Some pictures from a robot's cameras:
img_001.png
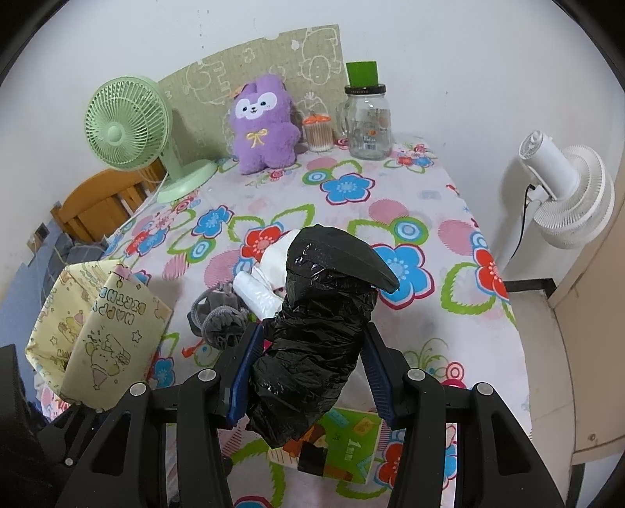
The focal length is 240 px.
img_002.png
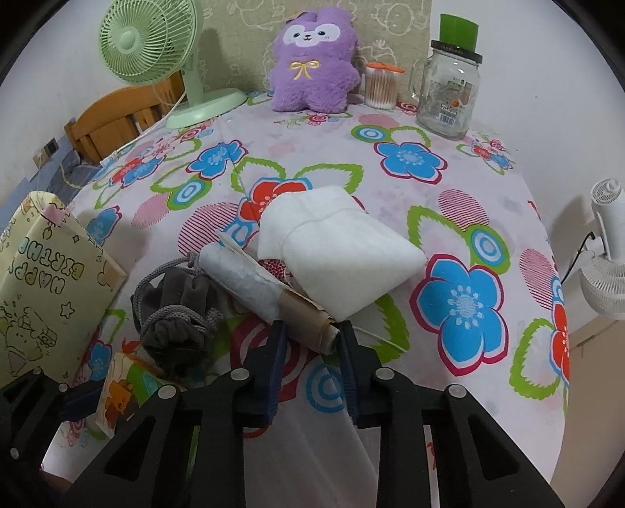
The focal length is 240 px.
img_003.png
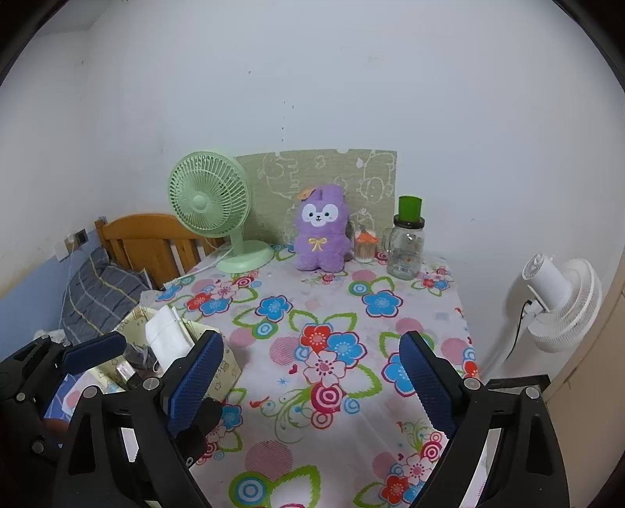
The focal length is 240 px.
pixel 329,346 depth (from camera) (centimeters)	38.9
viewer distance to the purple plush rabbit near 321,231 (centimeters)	56.9
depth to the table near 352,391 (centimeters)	30.8
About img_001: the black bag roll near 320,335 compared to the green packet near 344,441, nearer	black bag roll
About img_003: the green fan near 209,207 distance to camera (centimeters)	48.8
